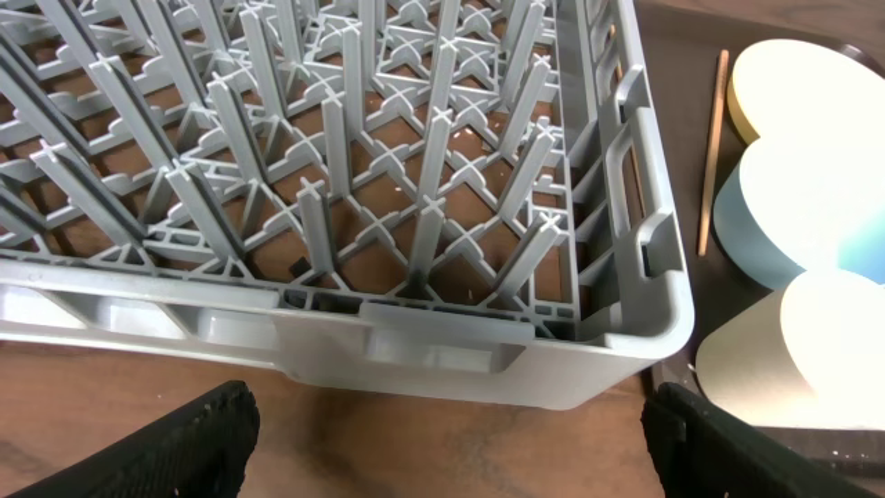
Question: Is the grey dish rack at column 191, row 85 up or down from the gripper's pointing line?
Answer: Up

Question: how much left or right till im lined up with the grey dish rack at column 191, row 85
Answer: Left by 15.8 cm

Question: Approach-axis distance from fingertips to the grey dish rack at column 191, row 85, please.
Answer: 22.2 cm

